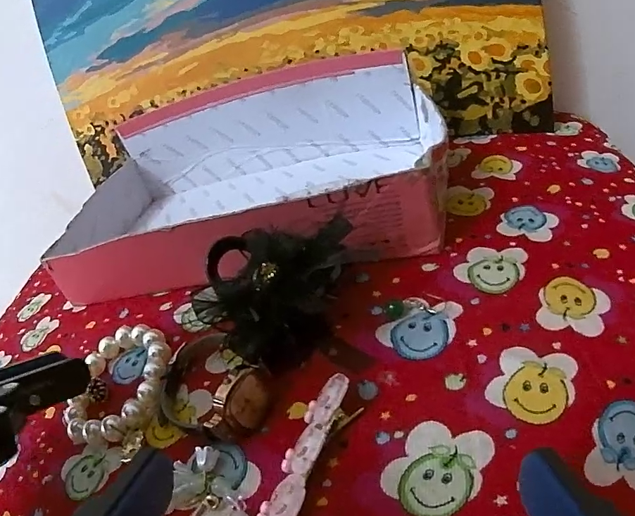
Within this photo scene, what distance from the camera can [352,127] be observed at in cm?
35.9

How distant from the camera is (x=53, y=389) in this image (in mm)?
166

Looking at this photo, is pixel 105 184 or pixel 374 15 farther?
pixel 105 184

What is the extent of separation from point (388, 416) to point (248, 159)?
11.63 inches

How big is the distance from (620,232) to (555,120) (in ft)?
0.647

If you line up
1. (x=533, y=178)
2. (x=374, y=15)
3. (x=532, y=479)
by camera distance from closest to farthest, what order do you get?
(x=532, y=479)
(x=533, y=178)
(x=374, y=15)

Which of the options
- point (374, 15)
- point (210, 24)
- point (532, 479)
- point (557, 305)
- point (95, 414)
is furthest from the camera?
point (210, 24)

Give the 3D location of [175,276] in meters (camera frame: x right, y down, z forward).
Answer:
(-0.090, 0.010, 0.265)

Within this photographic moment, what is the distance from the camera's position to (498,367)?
16.1cm

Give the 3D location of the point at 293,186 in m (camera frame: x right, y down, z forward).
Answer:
(-0.020, -0.058, 0.343)

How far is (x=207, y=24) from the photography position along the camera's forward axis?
1.158ft

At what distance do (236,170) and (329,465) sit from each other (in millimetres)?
310

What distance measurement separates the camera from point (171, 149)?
392 millimetres

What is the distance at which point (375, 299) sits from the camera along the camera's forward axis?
21.4 centimetres

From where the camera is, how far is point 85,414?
20.3 centimetres

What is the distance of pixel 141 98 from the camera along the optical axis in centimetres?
40.1

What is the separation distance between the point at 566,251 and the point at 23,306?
43.3 centimetres

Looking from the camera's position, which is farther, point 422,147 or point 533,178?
point 422,147

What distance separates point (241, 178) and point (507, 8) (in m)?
0.282

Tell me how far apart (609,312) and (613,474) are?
0.082 metres

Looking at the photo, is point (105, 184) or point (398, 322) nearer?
point (398, 322)

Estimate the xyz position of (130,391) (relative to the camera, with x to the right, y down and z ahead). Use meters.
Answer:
(-0.102, 0.068, 0.209)

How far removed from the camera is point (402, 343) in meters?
0.187
